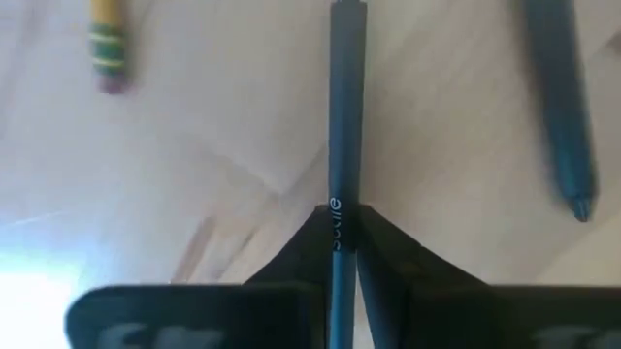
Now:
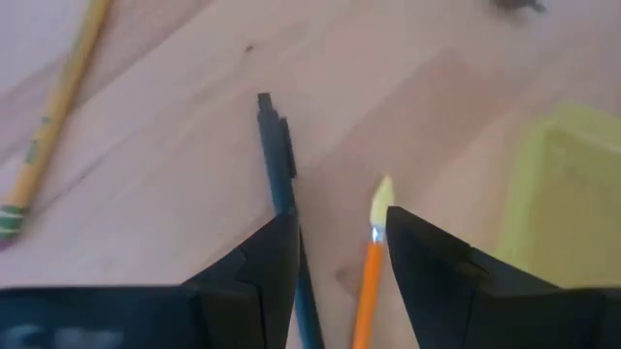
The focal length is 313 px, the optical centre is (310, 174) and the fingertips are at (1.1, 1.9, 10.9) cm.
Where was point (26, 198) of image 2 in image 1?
[113, 12]
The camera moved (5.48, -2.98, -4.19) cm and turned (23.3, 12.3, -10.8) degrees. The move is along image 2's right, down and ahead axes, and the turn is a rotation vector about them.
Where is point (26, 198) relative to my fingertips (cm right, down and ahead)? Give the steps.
Same point in image 1: (113, 12)
Lens distortion: small
Without the rotation = (113, 12) rotated by (-23.3, -12.3, 10.8) degrees = (68, 100)
Disparity in y = 100 - 198 = -98 px
Pixels from centre = 100 - 174 = -74 px
Depth = (focal length * move down - pixels from centre * move ahead) / disparity = (313 * (-2.98) - (-74) * (-4.19)) / (-98) = (-932.74 - 310.06) / (-98) = -1242.8 / (-98) = 12.7 cm
Right of the camera: about -11.7 cm
Down from the camera: about 1.0 cm
From the fingertips = (right, down, depth) - fingertips = (-11.7, 1.0, 12.7) - (1.1, 1.9, 10.9) = (-12.8, -0.9, 1.8) cm
Between the fingers? no
